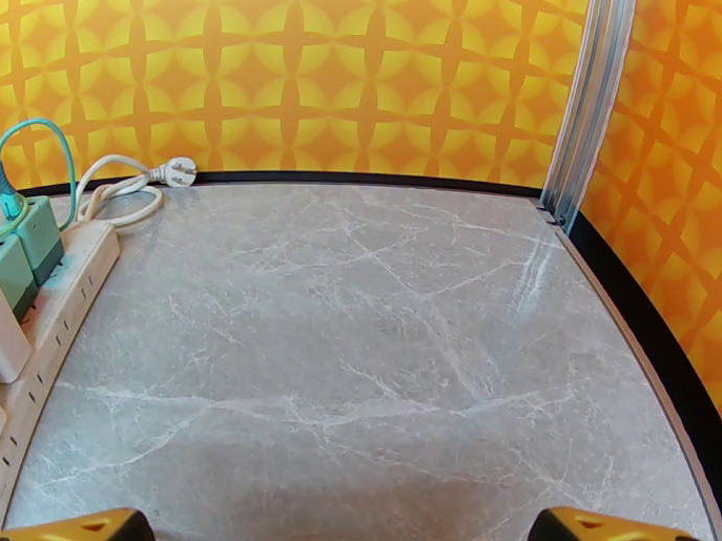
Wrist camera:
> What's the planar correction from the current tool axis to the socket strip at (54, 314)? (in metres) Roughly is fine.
0.17 metres to the left, 0.02 metres down
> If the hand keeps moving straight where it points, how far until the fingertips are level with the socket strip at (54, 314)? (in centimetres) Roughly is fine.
13 centimetres
